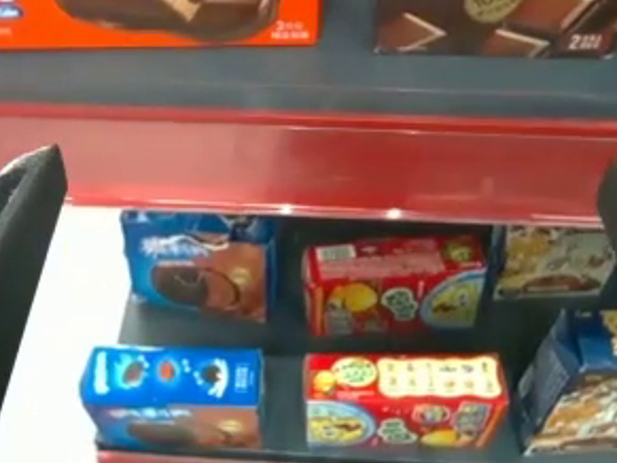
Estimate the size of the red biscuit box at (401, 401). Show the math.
Physical span ≈ 14.6 cm
Edges: (306, 401), (507, 401)
Apparent span = 507 - 306 = 201 px
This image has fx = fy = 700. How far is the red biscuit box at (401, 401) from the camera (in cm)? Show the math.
Depth = focal length · physical span / apparent span = 700 · 14.6 / 201 = 50.8 cm
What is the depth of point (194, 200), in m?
0.26
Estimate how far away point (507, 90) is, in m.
0.24
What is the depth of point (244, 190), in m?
0.26
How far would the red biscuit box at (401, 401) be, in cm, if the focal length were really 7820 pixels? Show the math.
Depth = focal length · physical span / apparent span = 7820 · 14.6 / 201 = 568.0 cm
